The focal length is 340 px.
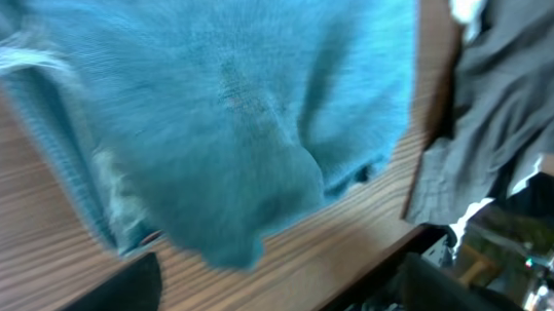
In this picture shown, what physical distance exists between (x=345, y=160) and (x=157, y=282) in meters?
0.149

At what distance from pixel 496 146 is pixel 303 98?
1.363 ft

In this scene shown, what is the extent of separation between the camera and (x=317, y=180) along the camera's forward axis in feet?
0.648

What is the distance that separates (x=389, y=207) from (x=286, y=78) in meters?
0.276

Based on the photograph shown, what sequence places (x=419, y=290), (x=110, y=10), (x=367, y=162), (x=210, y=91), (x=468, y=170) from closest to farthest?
(x=419, y=290) < (x=110, y=10) < (x=210, y=91) < (x=367, y=162) < (x=468, y=170)

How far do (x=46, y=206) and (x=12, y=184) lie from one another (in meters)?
0.020

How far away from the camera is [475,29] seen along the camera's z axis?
35.8cm

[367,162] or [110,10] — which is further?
[367,162]

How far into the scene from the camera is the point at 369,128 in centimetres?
22.3

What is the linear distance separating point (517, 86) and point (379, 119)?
334mm

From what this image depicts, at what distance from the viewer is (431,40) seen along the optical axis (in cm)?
33.8

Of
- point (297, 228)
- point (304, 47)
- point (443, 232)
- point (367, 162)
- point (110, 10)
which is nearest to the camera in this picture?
point (110, 10)

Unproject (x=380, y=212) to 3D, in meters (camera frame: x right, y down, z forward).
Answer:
(0.125, 0.069, 0.398)

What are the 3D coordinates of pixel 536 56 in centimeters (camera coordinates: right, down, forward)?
(34.0, -12.9, 42.3)

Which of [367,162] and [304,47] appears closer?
[304,47]

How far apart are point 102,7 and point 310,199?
0.459 ft

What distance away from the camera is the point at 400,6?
199mm

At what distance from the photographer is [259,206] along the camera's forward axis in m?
0.180

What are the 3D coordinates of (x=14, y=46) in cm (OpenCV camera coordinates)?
(-10.8, -4.5, 13.8)

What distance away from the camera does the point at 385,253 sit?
1.458 feet

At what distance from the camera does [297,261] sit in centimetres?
33.1

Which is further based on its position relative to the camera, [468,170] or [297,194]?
[468,170]

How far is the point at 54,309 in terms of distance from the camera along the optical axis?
20.1 centimetres
